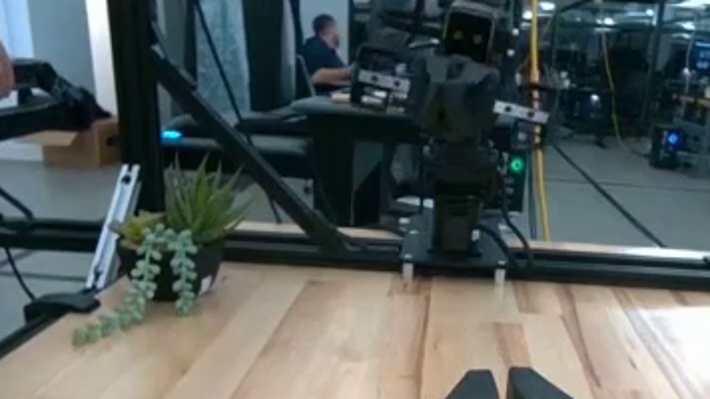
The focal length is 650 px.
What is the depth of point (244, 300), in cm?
65.5
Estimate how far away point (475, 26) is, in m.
0.580
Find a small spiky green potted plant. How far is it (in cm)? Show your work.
Position in the image: (170, 240)
Edge pixels: (133, 325), (206, 164)
Size in pixels = √((206 − 133)² + (325 − 164)²) = 177 px
Actual size ≈ 17.1 cm
Distance = focal length × actual size ÷ size in pixels = 650 × 17.1 ÷ 177 = 62.8 cm
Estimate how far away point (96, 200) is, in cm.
438.0
